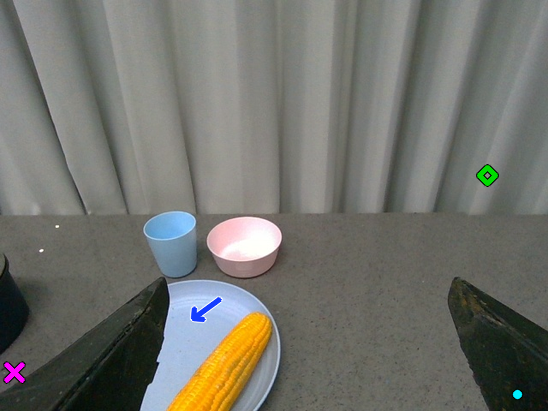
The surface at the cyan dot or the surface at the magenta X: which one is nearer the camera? the surface at the cyan dot
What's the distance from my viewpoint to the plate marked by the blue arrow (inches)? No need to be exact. ~18 inches
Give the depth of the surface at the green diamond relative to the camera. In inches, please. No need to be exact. ~26 inches
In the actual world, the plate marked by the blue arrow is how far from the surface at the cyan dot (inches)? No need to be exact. ~17 inches
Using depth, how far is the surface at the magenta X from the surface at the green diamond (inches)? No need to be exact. ~32 inches
